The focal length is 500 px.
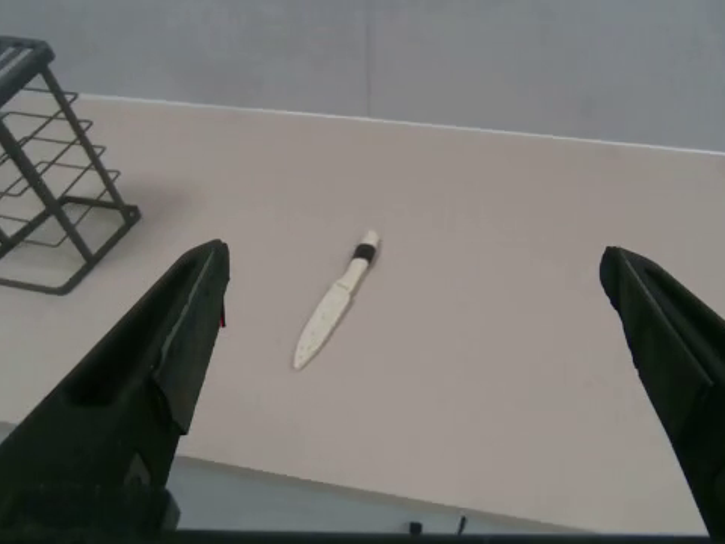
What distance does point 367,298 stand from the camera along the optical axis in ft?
1.810

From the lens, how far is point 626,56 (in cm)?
68.6

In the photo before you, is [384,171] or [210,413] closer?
[210,413]

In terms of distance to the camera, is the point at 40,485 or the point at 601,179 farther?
the point at 601,179

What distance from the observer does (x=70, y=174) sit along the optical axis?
2.368 ft

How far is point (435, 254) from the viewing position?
1.969 ft

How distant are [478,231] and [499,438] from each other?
0.281 metres

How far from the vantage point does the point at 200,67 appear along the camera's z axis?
82.8cm

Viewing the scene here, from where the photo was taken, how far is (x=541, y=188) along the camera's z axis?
0.699 meters

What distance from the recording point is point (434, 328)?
20.55 inches

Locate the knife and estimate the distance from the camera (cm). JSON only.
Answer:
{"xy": [336, 302], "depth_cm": 54.1}

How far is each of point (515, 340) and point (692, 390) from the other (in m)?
0.437

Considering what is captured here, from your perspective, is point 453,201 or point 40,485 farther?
point 453,201

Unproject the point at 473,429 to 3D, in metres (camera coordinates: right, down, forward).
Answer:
(0.101, 0.143, 0.442)

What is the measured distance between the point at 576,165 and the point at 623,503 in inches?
20.11

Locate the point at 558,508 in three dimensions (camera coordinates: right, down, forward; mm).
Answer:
(159, 192, 392)

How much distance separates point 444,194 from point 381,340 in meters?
0.268

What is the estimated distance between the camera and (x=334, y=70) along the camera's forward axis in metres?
0.784
